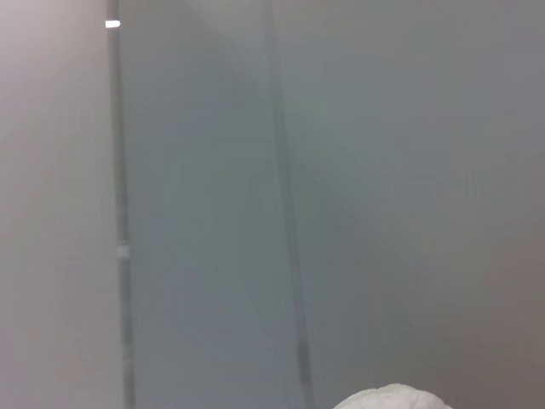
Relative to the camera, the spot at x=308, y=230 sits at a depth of 0.610 m.
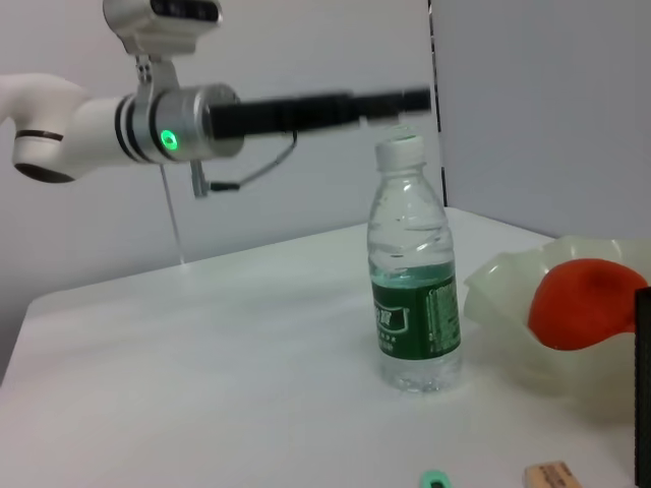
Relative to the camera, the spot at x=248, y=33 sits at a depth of 0.808 m.
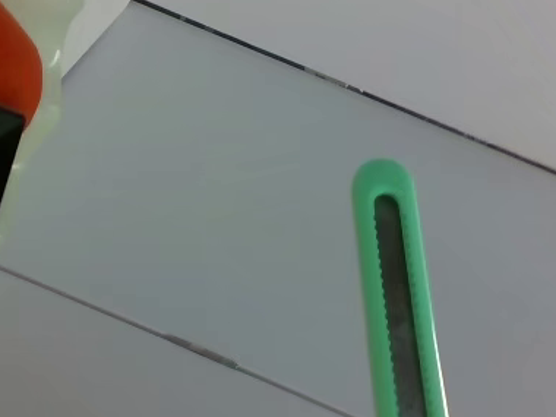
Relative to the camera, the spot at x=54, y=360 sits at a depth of 0.501 m.
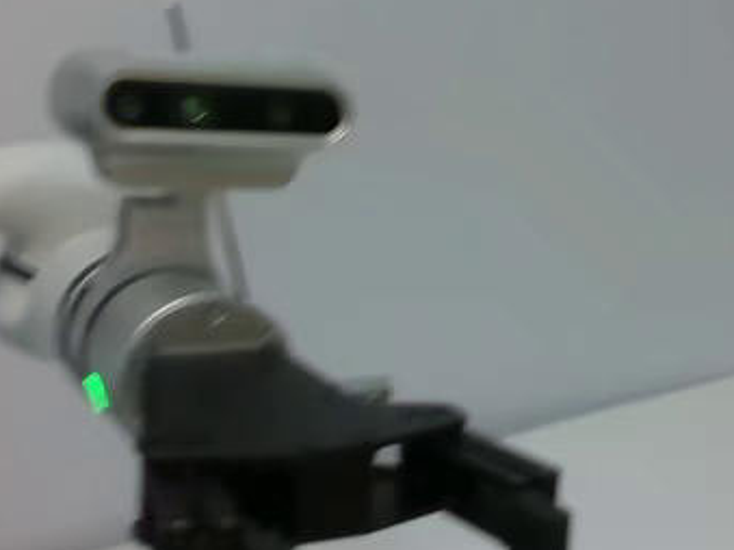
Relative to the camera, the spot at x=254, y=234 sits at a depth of 0.849 m.
